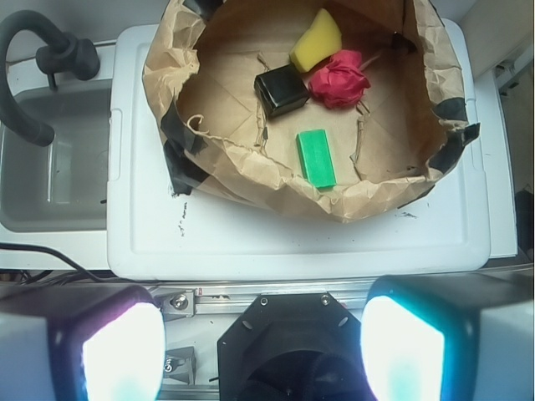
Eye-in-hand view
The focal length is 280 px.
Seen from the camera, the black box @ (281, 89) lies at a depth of 11.0 inches.
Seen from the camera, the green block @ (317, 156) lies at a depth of 11.2 inches.
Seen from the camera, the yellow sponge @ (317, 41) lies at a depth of 10.9 inches.
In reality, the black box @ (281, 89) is 1.9 inches wide.
